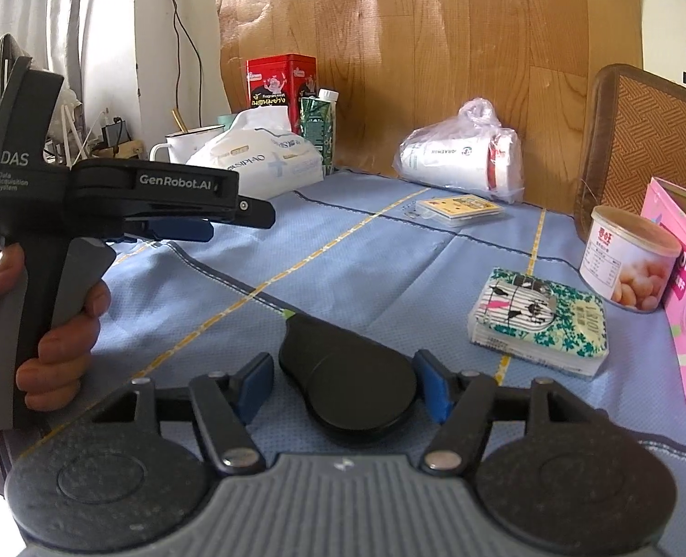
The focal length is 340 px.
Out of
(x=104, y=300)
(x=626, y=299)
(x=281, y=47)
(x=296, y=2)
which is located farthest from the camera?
(x=281, y=47)

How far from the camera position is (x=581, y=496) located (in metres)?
0.039

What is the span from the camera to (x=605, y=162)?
33.6cm

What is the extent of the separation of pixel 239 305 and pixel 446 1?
1.659 feet

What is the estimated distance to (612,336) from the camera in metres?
0.166

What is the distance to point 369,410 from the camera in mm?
109

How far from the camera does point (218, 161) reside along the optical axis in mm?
332

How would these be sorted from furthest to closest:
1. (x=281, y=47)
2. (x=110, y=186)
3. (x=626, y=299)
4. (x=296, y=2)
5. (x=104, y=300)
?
1. (x=281, y=47)
2. (x=296, y=2)
3. (x=626, y=299)
4. (x=104, y=300)
5. (x=110, y=186)

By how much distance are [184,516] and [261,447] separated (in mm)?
90

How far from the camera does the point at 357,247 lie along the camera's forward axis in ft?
0.905

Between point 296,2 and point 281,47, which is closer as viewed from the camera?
point 296,2

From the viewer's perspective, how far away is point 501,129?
0.365 m

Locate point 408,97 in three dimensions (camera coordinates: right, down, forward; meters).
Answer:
(0.104, -0.287, 0.483)

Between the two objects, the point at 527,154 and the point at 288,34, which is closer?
the point at 527,154

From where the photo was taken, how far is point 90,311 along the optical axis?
0.147m

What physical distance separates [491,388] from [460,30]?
1.685ft

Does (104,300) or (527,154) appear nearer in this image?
(104,300)

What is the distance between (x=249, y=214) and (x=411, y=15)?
0.454m

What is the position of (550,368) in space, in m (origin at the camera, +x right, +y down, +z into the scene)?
(0.109, 0.047, 0.152)

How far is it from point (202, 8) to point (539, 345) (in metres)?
0.867

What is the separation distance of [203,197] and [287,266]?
11.1 centimetres

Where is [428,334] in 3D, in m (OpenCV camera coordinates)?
(0.047, 0.031, 0.183)

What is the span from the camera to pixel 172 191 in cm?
13.6
